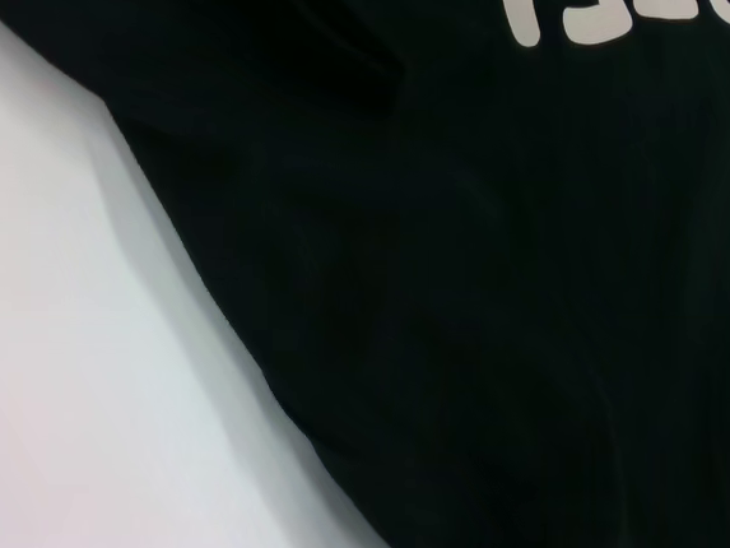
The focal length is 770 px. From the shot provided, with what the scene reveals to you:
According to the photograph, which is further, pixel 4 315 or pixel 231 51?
pixel 231 51

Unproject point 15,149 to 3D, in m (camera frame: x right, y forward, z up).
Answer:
(-0.080, 0.179, 0.028)

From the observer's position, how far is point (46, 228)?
179 millimetres

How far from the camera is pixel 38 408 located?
16.9 cm

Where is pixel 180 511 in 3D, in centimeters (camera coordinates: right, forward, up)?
(-4.2, 17.8, -5.4)

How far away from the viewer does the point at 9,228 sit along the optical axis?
17.5cm

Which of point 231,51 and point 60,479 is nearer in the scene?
point 60,479

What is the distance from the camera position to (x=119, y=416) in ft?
0.579

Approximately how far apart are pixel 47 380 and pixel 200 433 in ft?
0.119

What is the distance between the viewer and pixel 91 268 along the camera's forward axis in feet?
0.594

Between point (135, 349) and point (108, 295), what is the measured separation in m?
0.014

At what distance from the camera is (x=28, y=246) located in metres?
0.176

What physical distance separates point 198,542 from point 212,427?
1.01 inches

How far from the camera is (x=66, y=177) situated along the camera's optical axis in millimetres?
183

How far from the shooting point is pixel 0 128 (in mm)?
179

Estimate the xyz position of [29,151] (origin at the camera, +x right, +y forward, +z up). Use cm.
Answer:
(-7.7, 18.1, 2.8)

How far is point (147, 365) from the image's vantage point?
0.182 metres

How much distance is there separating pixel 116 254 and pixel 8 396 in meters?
0.040

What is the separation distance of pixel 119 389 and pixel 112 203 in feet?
0.146

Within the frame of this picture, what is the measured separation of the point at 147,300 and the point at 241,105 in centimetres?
5.7
